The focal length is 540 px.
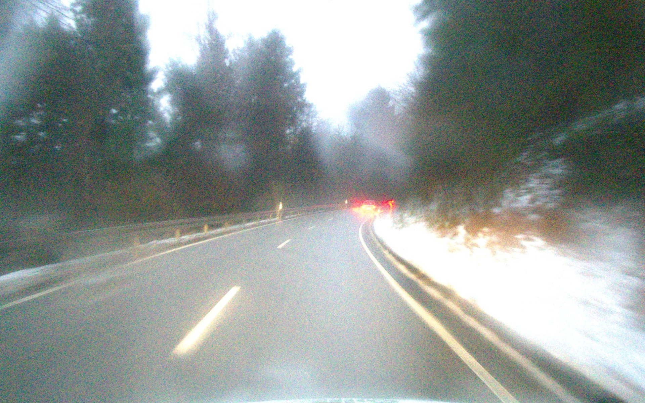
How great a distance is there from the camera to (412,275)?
1170 centimetres

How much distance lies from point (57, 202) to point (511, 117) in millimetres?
16107

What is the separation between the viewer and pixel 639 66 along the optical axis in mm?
11447

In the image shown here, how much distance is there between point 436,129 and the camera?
130 ft

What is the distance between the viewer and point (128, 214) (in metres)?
28.1

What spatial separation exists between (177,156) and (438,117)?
854 inches

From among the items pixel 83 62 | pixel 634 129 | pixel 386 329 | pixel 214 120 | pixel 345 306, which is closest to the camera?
pixel 386 329

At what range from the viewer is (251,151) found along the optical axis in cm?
5656

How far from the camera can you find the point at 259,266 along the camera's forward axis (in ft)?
40.8

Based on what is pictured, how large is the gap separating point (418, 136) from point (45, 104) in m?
26.0

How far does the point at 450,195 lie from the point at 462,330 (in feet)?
52.0

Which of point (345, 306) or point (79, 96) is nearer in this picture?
point (345, 306)

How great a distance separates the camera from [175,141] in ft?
143

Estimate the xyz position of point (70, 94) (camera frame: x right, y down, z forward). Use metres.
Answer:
(-9.26, -3.55, 19.51)

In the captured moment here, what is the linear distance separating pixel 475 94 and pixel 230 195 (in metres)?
28.4

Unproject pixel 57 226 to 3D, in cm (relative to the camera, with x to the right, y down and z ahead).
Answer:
(-957, 95, 1918)

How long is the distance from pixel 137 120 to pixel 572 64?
39716 millimetres

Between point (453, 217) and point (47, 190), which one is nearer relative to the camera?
point (453, 217)

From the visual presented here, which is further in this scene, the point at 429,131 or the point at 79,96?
the point at 429,131

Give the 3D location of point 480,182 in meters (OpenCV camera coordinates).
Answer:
(5.54, -0.54, 19.66)

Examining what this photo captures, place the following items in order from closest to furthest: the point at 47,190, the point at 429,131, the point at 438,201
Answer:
the point at 47,190 < the point at 438,201 < the point at 429,131

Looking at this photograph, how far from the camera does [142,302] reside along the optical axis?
25.9 ft

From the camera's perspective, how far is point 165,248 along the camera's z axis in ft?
51.1
